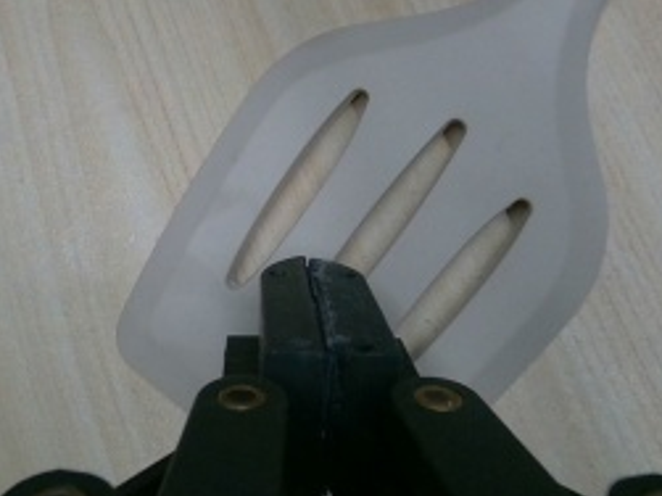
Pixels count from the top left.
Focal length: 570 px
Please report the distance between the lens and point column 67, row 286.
Roughly 0.115m from the viewpoint.
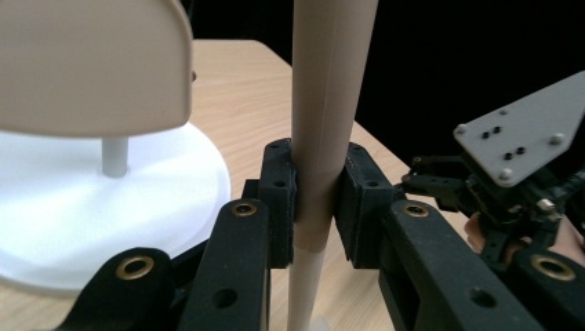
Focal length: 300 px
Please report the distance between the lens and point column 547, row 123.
Roughly 0.177m from the viewpoint.
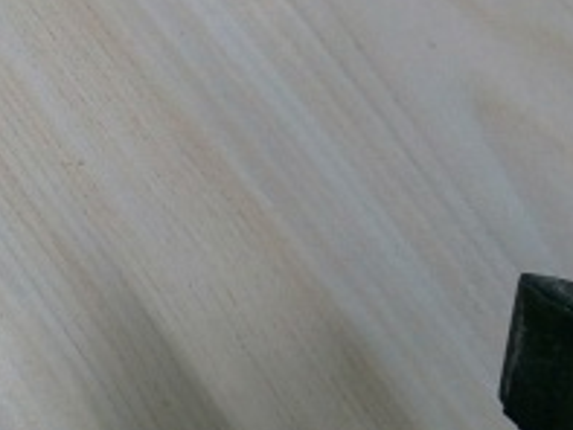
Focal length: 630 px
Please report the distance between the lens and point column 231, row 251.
Roughly 0.136m from the viewpoint.
